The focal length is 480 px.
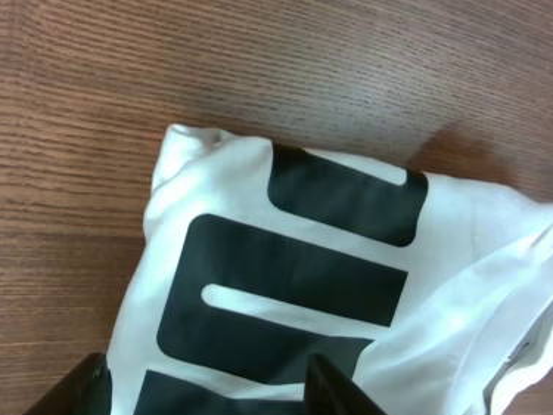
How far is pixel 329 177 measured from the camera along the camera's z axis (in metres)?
0.16

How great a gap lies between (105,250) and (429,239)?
0.12 m

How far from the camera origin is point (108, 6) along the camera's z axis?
0.15 metres

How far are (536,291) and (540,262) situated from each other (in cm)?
1.3

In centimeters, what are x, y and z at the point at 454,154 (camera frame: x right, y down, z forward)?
(8.7, -2.6, 25.2)

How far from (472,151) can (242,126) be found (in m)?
0.13

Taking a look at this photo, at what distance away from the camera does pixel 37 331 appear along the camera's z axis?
6.76 inches

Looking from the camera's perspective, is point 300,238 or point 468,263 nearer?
point 300,238

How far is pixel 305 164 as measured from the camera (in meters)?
0.16

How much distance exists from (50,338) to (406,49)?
191 millimetres

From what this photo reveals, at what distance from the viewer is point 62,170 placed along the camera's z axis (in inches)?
6.29

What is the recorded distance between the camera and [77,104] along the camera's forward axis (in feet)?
0.51

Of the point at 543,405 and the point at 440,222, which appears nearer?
the point at 440,222

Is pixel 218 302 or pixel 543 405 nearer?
pixel 218 302

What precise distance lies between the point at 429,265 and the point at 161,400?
0.362ft

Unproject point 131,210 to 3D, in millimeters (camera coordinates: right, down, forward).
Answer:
(-55, 1, 177)

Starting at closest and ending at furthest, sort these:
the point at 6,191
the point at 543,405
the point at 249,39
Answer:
the point at 6,191 → the point at 249,39 → the point at 543,405

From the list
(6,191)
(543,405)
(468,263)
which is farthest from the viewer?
(543,405)

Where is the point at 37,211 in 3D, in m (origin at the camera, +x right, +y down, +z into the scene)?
(-0.084, 0.002, 0.160)

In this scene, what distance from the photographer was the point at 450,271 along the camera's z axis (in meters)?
0.20

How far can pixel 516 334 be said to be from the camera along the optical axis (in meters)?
0.22

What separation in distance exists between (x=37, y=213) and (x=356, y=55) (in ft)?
0.47

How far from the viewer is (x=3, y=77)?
0.467 feet
